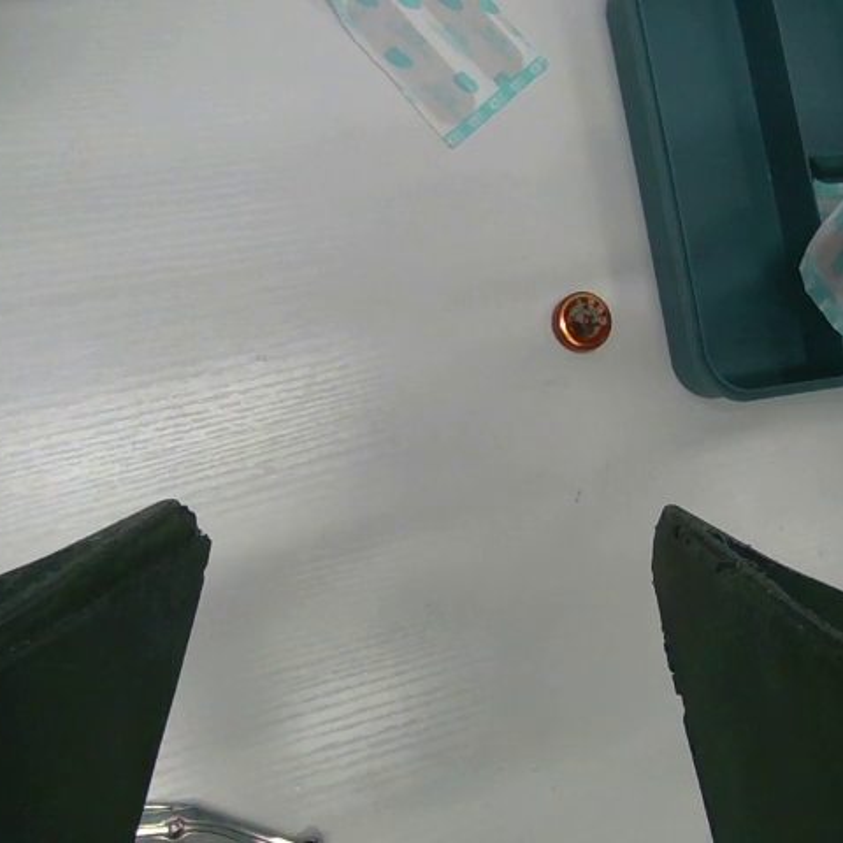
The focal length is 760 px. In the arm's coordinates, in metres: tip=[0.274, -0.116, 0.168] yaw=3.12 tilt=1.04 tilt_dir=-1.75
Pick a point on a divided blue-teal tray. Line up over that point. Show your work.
Divided blue-teal tray: at (770, 83)
Where the gripper would land: (339, 523)
Offset right in the image: about 0.200 m
Offset up in the image: about 0.211 m
Image right, in the arm's axes = (cos(yaw), sin(yaw)) = (cos(3.12), sin(3.12)) = (-1.000, 0.022)
Image up, in the arm's axes = (-sin(yaw), cos(yaw)) = (-0.022, -1.000)
Move = offset right * image right + offset up * image up = 0.200 * (-1.000, 0.022) + 0.211 * (-0.022, -1.000) = (-0.205, -0.207) m
Goal = tip + move = (0.274, -0.116) + (-0.205, -0.207) = (0.069, -0.323) m
Distance to move = sqrt((-0.205)^2 + (-0.207)^2) = 0.291 m
Lined up already (within 0.02 m)? 0.291 >= 0.02, so no
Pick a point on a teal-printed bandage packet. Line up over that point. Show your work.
Teal-printed bandage packet: at (455, 53)
Where the gripper would land: (339, 523)
Offset right in the image: about 0.046 m
Offset up in the image: about 0.207 m
Image right, in the arm's axes = (cos(yaw), sin(yaw)) = (cos(3.12), sin(3.12)) = (-1.000, 0.022)
Image up, in the arm's axes = (-sin(yaw), cos(yaw)) = (-0.022, -1.000)
Move = offset right * image right + offset up * image up = 0.046 * (-1.000, 0.022) + 0.207 * (-0.022, -1.000) = (-0.051, -0.206) m
Goal = tip + move = (0.274, -0.116) + (-0.051, -0.206) = (0.223, -0.322) m
Distance to move = sqrt((-0.051)^2 + (-0.206)^2) = 0.212 m
Lined up already (within 0.02 m)? 0.212 >= 0.02, so no
